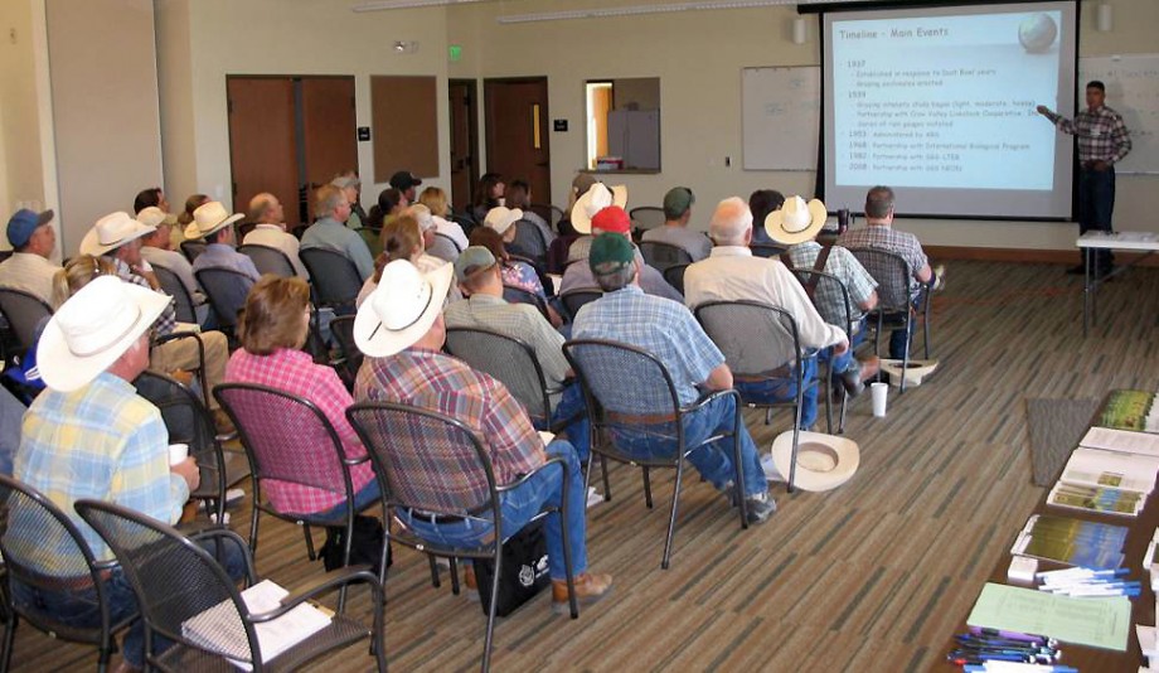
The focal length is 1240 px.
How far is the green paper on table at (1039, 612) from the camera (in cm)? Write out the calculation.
Edge pixels: (975, 602), (1131, 625)
Real size ≈ 33.0 cm
Size in pixels = sqrt((1131 - 975)^2 + (625 - 602)^2) = 158 px
Distance from the camera = focal length * real size / size in pixels = 1240 * 33.0 / 158 = 259.0 cm
